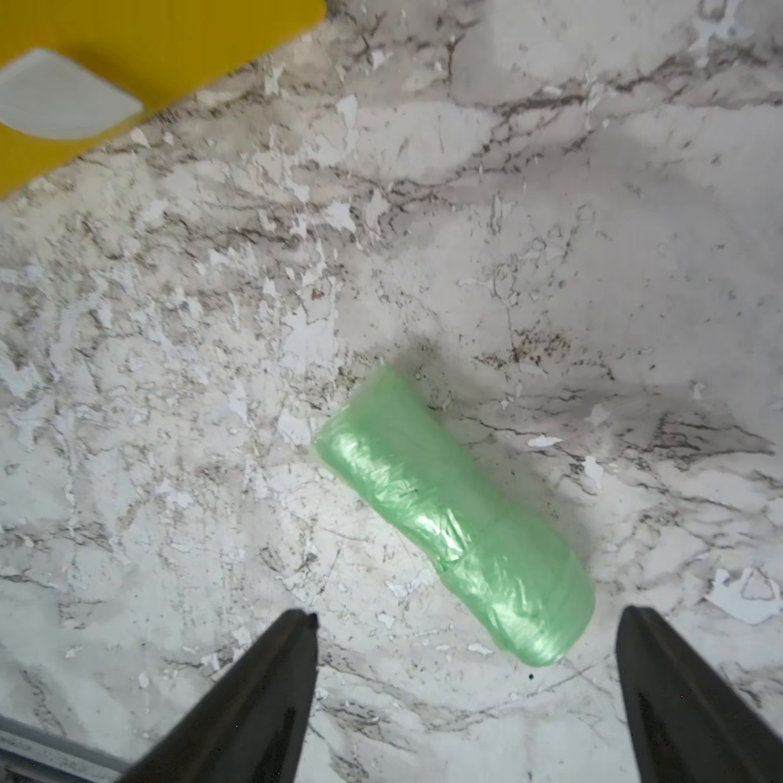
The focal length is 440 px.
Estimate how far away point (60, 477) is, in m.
0.209
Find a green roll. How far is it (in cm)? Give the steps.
Location: (502, 561)
Opposite edges: (349, 402), (575, 641)
Size in the image = sqrt((575 - 349)^2 + (641 - 402)^2) = 329 px
Real size: about 10.4 cm
Distance from the camera = focal length * real size / size in the image = 440 * 10.4 / 329 = 13.9 cm
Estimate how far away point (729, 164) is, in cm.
14.6
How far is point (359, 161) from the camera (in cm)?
16.7
